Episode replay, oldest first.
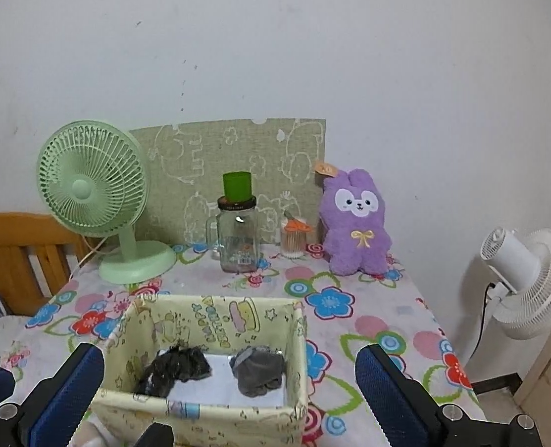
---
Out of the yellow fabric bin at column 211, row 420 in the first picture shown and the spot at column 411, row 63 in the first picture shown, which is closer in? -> yellow fabric bin at column 211, row 420 in the first picture shown
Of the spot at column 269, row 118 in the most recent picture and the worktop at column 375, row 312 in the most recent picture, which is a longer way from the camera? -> spot at column 269, row 118 in the most recent picture
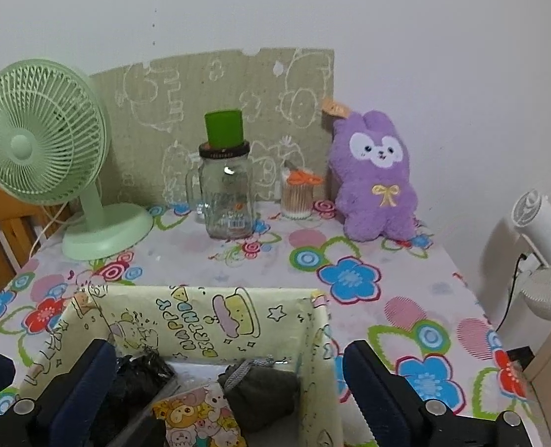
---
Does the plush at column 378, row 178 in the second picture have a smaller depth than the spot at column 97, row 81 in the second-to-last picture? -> Yes
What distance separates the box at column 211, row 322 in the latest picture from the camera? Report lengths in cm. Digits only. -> 22.2
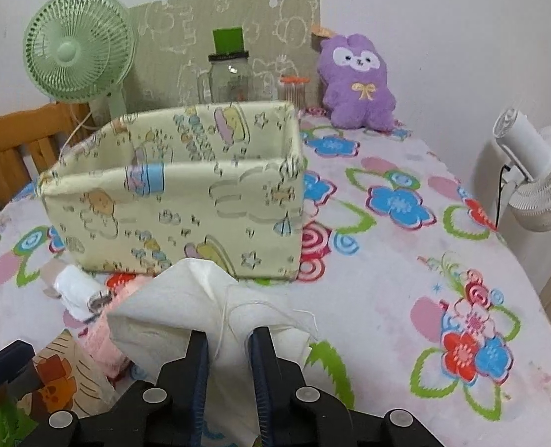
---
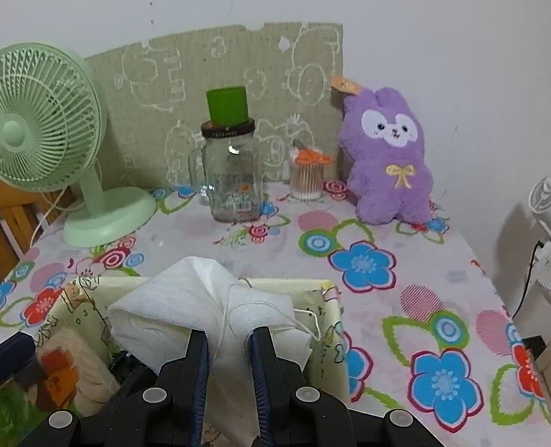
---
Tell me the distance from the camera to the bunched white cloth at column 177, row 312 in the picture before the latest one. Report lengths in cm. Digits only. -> 11.2
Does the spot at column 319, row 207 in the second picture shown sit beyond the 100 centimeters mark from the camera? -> No
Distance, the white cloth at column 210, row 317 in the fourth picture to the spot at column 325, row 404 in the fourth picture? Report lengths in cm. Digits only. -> 6.4
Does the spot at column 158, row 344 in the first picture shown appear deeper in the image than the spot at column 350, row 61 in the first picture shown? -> No
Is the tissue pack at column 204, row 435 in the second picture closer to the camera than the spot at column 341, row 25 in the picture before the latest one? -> Yes
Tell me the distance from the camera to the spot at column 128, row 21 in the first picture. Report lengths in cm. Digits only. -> 52.3
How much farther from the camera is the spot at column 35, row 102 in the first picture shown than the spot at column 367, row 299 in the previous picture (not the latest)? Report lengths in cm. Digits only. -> 34.8
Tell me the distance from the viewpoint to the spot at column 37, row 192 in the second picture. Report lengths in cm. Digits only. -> 32.3
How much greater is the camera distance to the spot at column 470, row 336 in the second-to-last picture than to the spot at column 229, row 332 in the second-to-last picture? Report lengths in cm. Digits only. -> 6.4
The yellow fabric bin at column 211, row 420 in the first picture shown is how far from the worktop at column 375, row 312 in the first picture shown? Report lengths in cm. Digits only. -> 34.2
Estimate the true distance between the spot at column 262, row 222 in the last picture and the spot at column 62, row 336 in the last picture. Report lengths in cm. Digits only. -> 34.7
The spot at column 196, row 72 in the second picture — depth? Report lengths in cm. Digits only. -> 47.2
